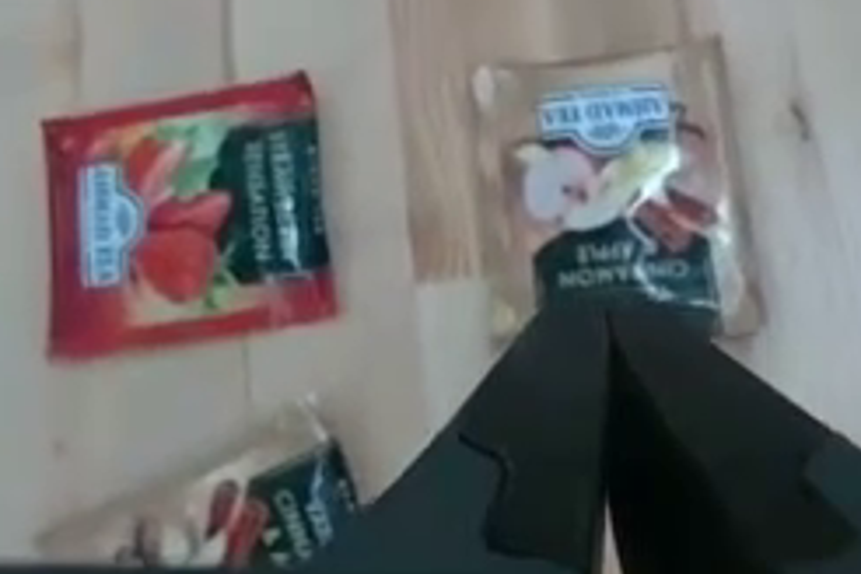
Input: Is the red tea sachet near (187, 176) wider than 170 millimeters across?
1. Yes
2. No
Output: 2
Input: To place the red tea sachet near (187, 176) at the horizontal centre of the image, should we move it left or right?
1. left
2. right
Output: 2
